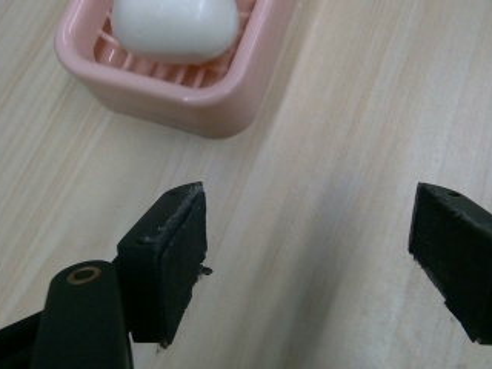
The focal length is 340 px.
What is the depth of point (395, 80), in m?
0.163
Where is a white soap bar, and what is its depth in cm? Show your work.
Pixel: (172, 31)
Edge pixels: (113, 32), (237, 32)
Size in the image = 237 - 113 = 124 px
Real size ≈ 4.9 cm
Depth = focal length * real size / size in the image = 340 * 4.9 / 124 = 13.4 cm
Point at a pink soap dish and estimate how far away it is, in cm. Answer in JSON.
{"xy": [202, 99], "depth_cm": 13.0}
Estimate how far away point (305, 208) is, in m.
0.151
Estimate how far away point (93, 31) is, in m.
0.147
